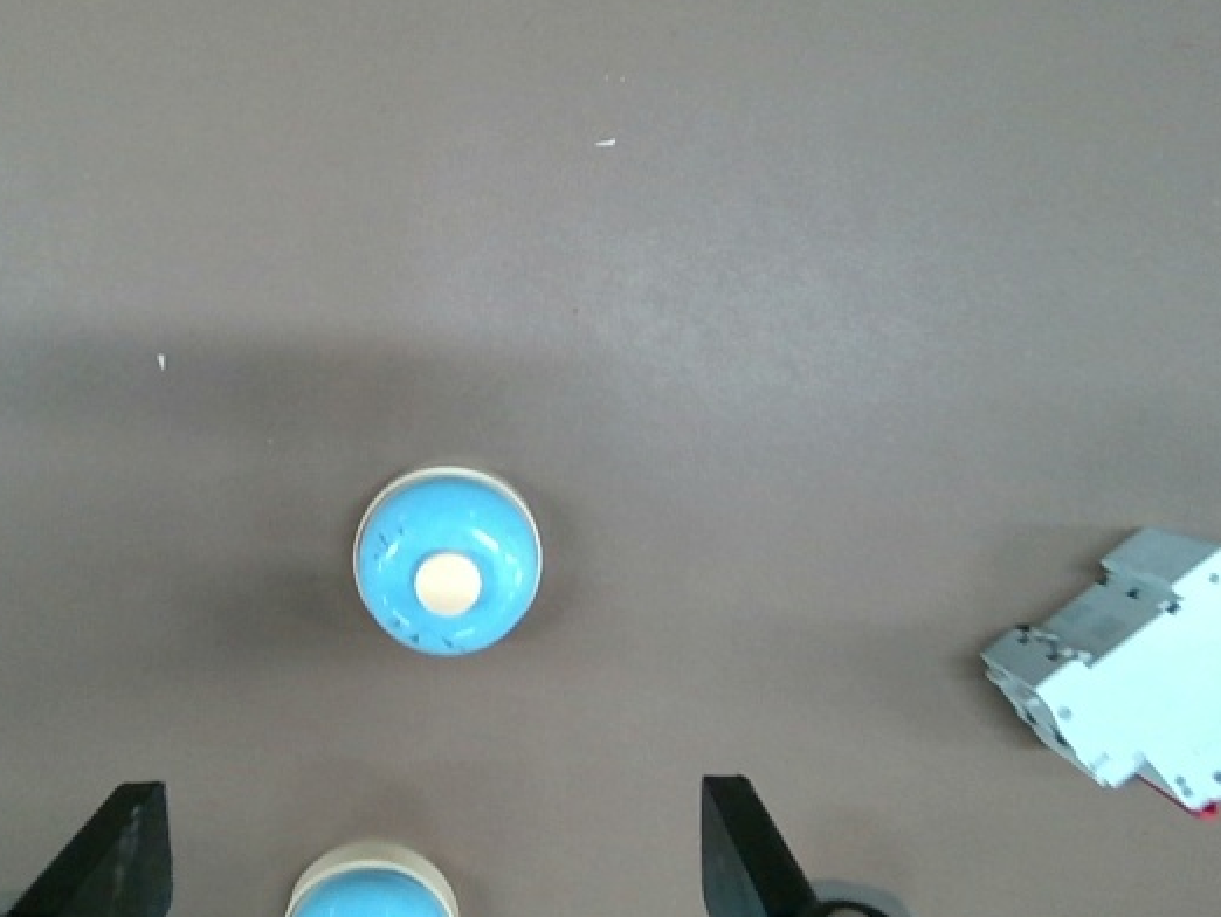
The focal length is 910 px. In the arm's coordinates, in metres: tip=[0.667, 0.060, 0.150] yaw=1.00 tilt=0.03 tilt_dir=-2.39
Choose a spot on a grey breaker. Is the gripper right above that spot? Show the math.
Grey breaker: pixel (1123, 686)
Spot straight below the gripper: (468, 615)
Error right in the image ≈ 0.207 m
Error up in the image ≈ -0.026 m
Image right, in the arm's axes = (cos(yaw), sin(yaw)) = (cos(1.00), sin(1.00)) = (0.540, 0.841)
Image up, in the arm's axes = (-sin(yaw), cos(yaw)) = (-0.841, 0.540)
Move = error right × image right + error up × image up = 0.207 × (0.540, 0.841) + (-0.026) × (-0.841, 0.540) = (0.134, 0.160) m
Target = tip + move = (0.667, 0.060) + (0.134, 0.160) = (0.801, 0.220) m
Distance to move = √(0.134² + 0.160²) = 0.209 m
Lined up (within 0.02 m)? 0.209 ≥ 0.02, so no
